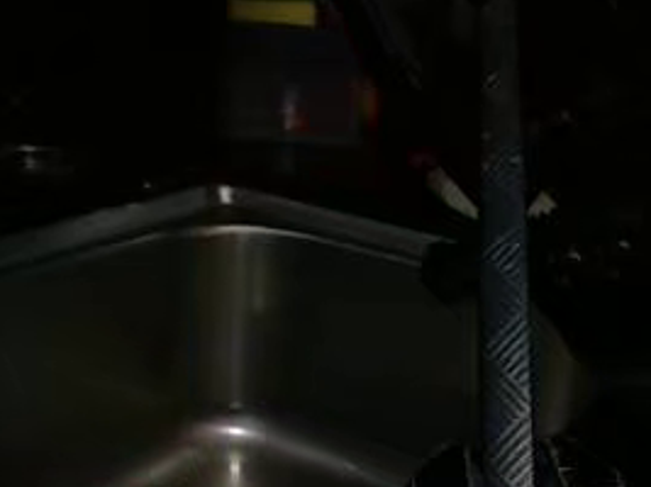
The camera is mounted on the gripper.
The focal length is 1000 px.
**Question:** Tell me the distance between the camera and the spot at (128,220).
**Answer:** 69.9 centimeters.

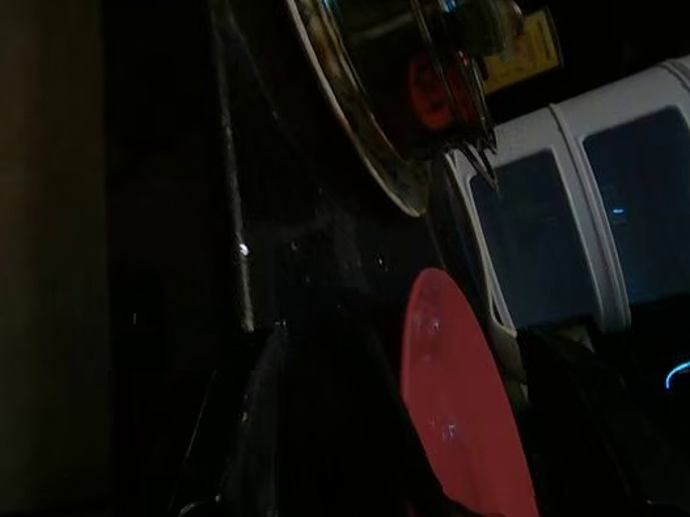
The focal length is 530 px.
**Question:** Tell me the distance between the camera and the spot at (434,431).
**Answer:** 23.6 centimeters.

